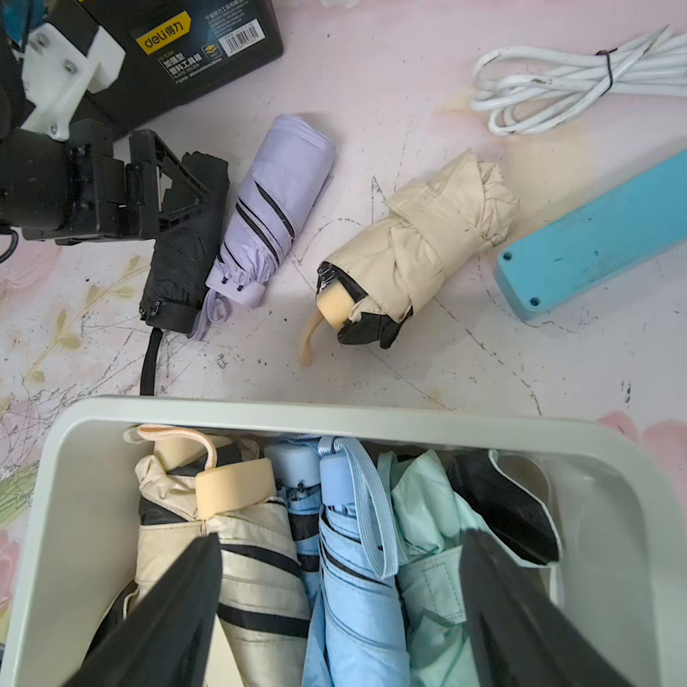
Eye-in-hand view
Operator: If a pointer moved straight across the picture from left to right, would it pass the blue power strip at <626, 225> before the beige umbrella at <427, 238>?
A. no B. yes
Robot: A. no
Operator: After swapping the beige umbrella at <427, 238> with the blue power strip at <626, 225>, is the blue power strip at <626, 225> on the right or left side of the beige umbrella at <427, 238>, as seen by the camera?
A. left B. right
Robot: A. left
